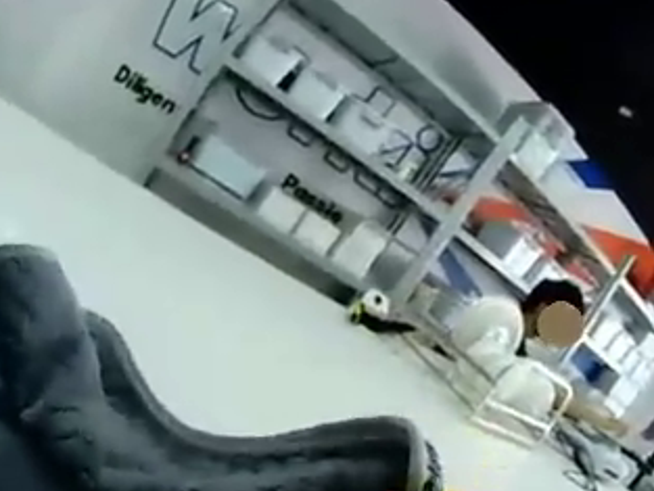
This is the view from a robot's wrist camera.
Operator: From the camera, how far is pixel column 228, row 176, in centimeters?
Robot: 233.7 cm
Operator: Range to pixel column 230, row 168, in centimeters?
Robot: 232.6 cm
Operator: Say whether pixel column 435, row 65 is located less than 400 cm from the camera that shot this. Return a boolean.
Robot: true
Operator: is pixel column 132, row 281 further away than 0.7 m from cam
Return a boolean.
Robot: false
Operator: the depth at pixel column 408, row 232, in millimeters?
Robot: 2968 mm
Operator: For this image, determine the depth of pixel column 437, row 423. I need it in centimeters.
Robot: 69.2 cm
